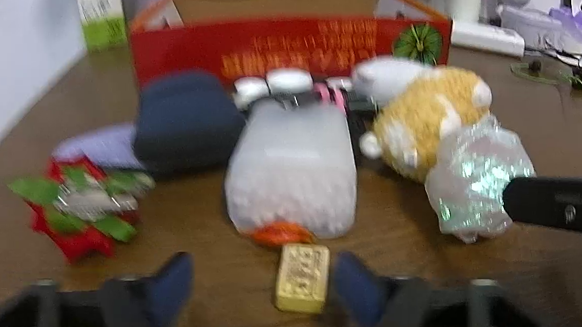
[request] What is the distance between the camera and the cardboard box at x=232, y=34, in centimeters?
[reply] Maybe 33.3 cm.
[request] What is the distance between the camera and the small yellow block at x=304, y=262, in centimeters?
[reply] Maybe 17.0 cm.
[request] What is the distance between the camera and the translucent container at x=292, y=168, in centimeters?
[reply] Maybe 18.2 cm.
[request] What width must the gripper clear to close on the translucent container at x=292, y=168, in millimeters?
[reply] Maybe 63 mm.
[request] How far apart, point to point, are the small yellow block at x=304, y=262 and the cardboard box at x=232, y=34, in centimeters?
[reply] 23.5 cm or so.
